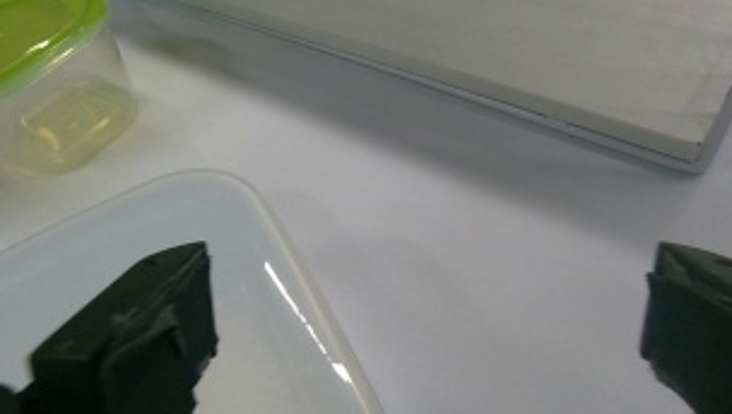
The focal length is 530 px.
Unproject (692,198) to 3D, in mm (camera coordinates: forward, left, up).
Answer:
(193, -123, 3)

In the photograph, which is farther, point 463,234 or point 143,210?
point 143,210

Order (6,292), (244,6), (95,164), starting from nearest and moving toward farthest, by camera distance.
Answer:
(6,292) < (95,164) < (244,6)

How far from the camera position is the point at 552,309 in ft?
0.582

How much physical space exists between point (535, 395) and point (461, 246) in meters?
0.062

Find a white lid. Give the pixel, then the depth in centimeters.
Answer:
(270, 347), 19.1 centimeters

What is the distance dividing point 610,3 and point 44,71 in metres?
0.254

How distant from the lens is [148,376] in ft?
0.231

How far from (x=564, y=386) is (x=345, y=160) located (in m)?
0.134

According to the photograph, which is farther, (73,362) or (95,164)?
(95,164)

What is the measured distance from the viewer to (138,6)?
1.222 feet

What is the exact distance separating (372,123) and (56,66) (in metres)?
0.138

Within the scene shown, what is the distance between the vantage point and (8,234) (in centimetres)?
25.5

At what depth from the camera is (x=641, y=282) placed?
0.177 meters

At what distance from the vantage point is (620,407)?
0.153 m

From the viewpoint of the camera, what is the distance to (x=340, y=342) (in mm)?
186

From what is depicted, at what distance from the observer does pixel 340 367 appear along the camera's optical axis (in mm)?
181

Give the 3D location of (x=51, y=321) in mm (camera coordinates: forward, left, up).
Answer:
(217, 130, -48)
